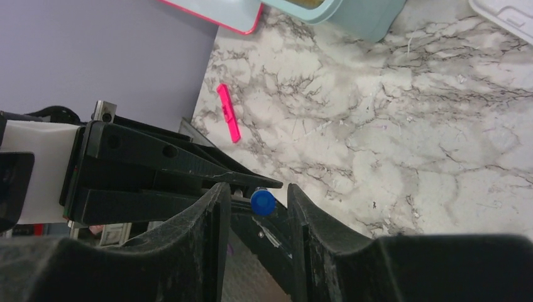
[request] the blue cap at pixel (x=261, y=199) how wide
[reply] 0.5 in.
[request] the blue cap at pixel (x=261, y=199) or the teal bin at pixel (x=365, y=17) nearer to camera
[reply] The blue cap.
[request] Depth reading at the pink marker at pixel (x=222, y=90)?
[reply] 26.0 in.
